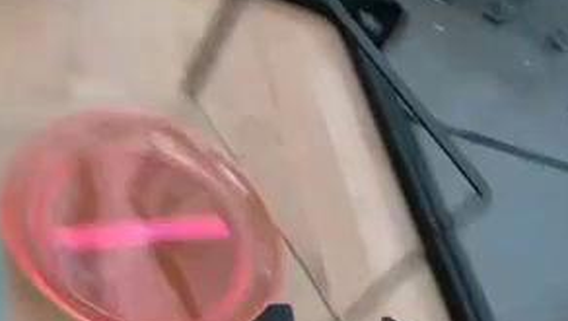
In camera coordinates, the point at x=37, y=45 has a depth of 465 millimetres.
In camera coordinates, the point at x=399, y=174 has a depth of 586 millimetres.
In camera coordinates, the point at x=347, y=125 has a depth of 602 millimetres.
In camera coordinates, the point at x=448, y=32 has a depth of 3083 millimetres.
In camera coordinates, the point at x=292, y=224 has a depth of 474 millimetres.
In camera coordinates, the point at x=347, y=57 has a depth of 690 millimetres.
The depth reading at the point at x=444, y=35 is 3023 millimetres.
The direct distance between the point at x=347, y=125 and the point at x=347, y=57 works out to 117 millimetres.
